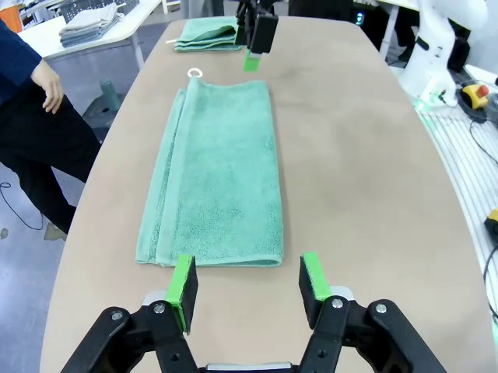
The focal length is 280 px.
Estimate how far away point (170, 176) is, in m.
0.400
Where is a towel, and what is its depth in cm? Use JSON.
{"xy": [213, 206], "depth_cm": 36.9}
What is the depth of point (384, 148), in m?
0.430
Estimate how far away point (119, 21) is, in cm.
85.1
